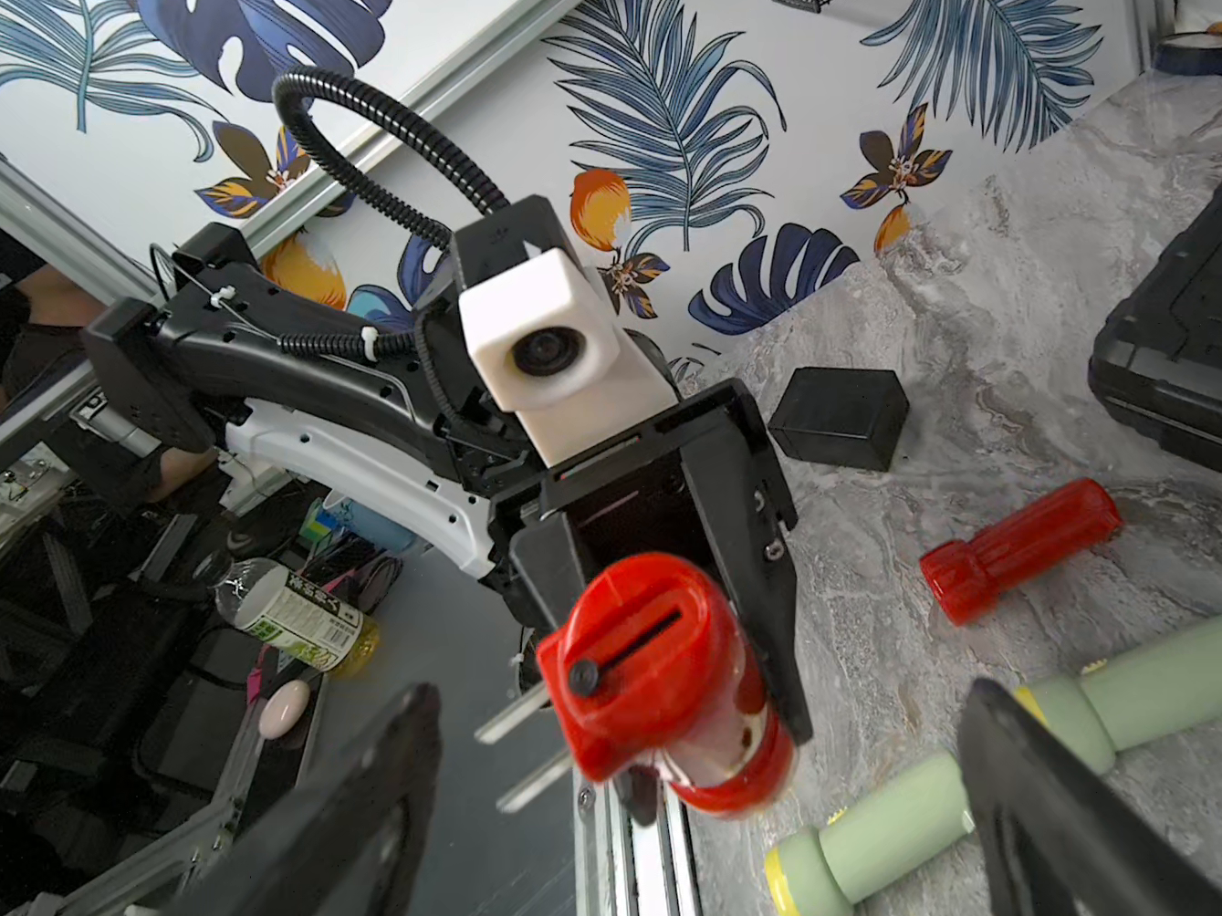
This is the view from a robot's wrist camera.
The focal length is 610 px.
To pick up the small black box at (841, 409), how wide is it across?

The small black box at (841, 409): about 11.1 centimetres.

